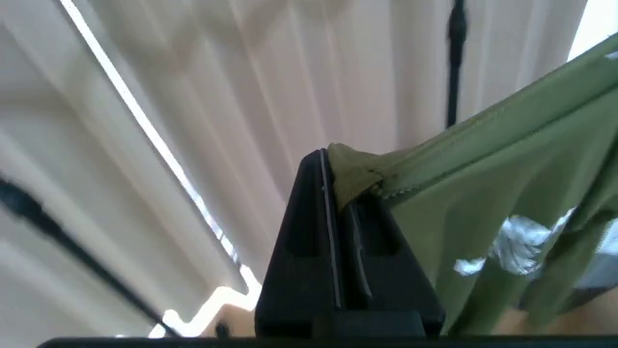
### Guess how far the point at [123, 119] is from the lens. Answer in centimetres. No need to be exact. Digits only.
68

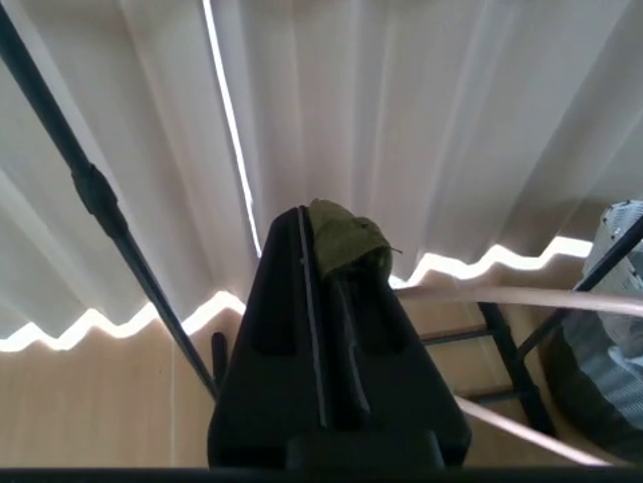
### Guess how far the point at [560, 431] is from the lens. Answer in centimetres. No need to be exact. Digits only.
105

